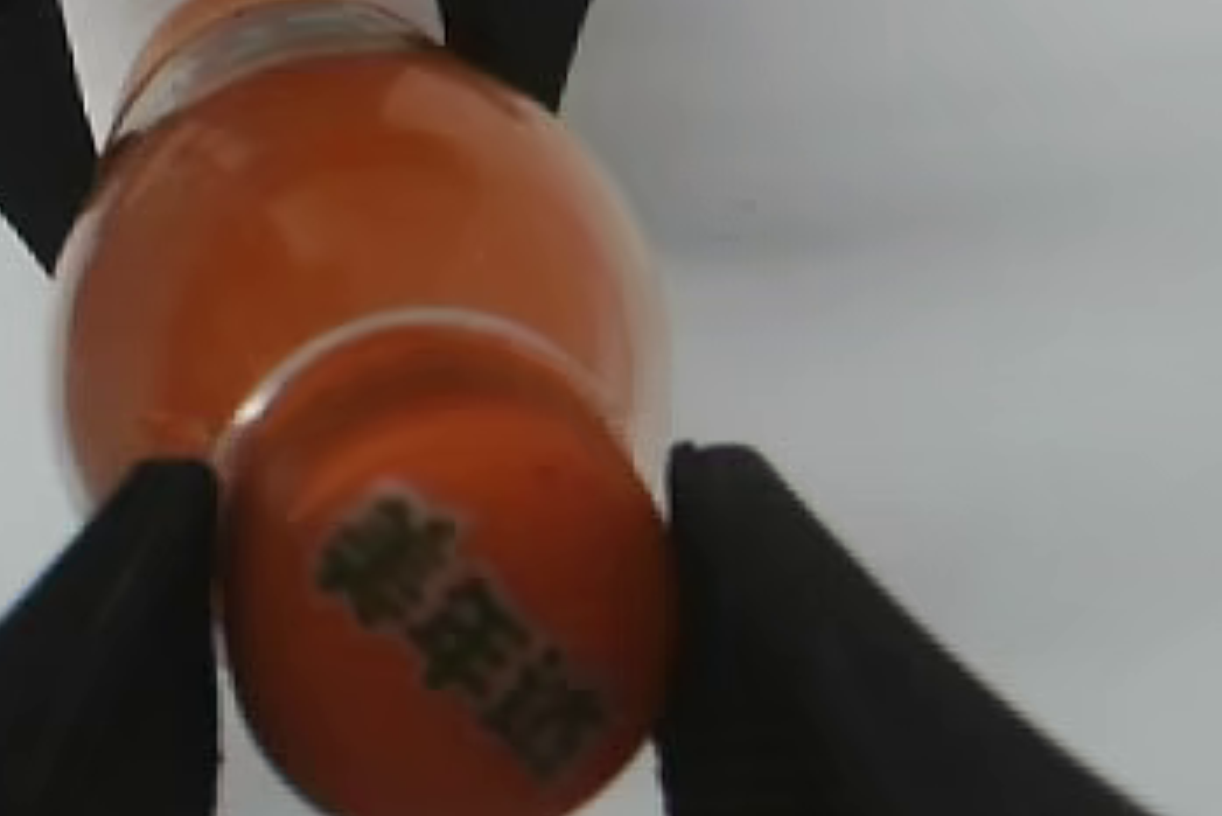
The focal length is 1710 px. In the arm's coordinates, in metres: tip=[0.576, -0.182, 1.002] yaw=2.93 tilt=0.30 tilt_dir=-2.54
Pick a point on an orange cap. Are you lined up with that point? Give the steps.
Orange cap: at (449, 639)
Spot straight below the gripper: (446, 593)
Offset right in the picture: about -0.003 m
Offset up in the picture: about 0.003 m
Picture right, in the arm's axes = (cos(yaw), sin(yaw)) = (cos(2.93), sin(2.93)) = (-0.978, 0.210)
Picture up, in the arm's axes = (-sin(yaw), cos(yaw)) = (-0.210, -0.978)
Move = offset right * picture right + offset up * picture up = -0.003 * (-0.978, 0.210) + 0.003 * (-0.210, -0.978) = (0.002, -0.004) m
New position = tip + move = (0.576, -0.182) + (0.002, -0.004) = (0.578, -0.186) m
Length of the move = sqrt(0.002^2 + (-0.004)^2) = 0.004 m
Lined up (within 0.02 m)? 0.004 < 0.02, so yes
